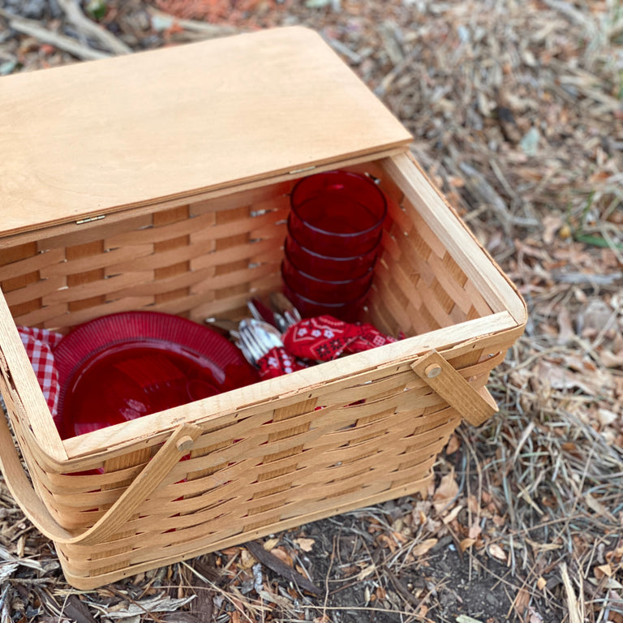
the red gingham cloth at (43, 361) camera distance = 1137 mm
the red glass plate at (140, 368) distance to camera = 1166 mm
